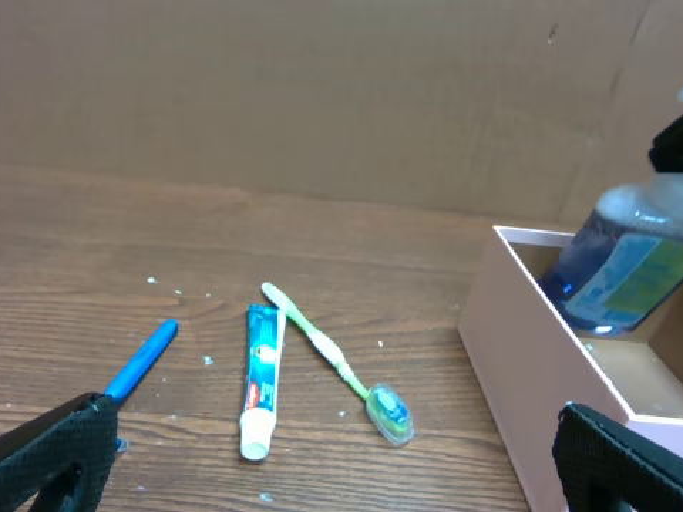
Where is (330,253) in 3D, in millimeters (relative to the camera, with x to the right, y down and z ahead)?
(-12, -2, 497)

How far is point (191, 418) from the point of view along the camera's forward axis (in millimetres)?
289

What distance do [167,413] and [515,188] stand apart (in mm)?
526

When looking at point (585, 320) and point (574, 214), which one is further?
point (574, 214)

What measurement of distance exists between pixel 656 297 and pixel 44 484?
0.35 m

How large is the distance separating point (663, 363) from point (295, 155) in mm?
451

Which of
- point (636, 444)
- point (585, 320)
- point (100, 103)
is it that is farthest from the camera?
point (100, 103)

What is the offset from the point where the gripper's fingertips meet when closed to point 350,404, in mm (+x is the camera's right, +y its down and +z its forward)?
(9, 69, 224)

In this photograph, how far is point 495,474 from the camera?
0.944 feet

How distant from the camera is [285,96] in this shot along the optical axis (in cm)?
55.4

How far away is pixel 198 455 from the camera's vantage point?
0.882 ft

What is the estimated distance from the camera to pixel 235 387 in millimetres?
318

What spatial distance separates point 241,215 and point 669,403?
450mm

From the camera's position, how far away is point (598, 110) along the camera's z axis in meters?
0.58

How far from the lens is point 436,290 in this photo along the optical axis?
46.2 cm

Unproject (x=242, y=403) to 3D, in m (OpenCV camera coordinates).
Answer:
(-0.066, 0.098, 0.307)

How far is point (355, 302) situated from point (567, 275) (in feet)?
0.59

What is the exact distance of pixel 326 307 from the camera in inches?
16.23

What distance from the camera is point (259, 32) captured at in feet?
1.69

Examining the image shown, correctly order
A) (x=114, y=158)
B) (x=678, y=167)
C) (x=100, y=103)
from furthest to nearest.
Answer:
(x=114, y=158)
(x=100, y=103)
(x=678, y=167)

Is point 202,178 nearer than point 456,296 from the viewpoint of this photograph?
No

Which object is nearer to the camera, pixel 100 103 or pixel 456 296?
pixel 456 296

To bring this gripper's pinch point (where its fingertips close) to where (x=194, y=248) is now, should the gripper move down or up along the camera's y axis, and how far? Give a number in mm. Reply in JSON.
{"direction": "up", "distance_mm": 42}

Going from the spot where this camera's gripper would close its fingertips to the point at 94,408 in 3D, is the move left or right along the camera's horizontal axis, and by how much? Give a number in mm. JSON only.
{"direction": "left", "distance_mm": 44}

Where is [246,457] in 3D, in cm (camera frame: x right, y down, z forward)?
(-5.4, 11.6, 26.3)

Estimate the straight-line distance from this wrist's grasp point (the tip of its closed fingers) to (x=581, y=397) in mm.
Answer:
196

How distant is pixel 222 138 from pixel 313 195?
0.451ft
